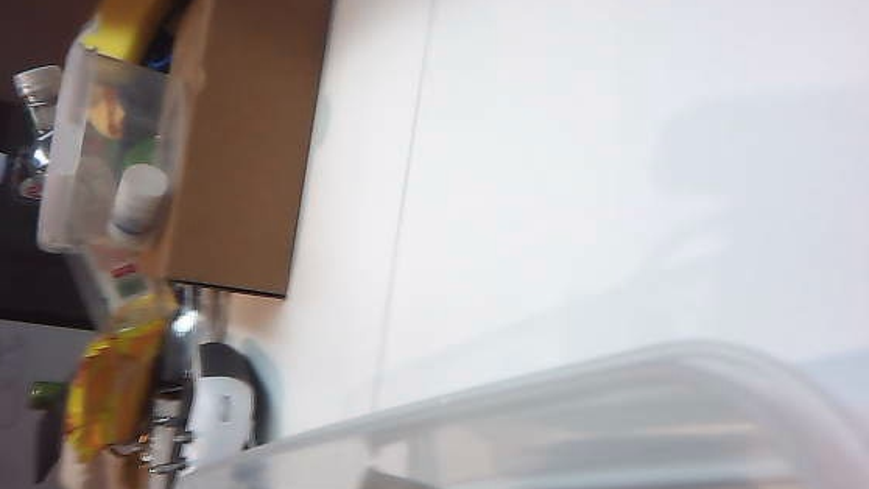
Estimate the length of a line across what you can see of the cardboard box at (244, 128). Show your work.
Actual size ≈ 9.0 cm
Opposite edges: (189, 120), (309, 138)
Size in the image = sqrt((309 - 189)^2 + (138 - 120)^2) = 121 px
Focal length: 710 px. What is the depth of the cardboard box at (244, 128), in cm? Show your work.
Depth = focal length * actual size / size in the image = 710 * 9.0 / 121 = 52.8 cm
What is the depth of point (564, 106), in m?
0.28
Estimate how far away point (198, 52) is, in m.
0.53
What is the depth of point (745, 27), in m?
0.21
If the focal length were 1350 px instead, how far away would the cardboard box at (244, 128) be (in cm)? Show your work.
Depth = focal length * actual size / size in the image = 1350 * 9.0 / 121 = 100.4 cm
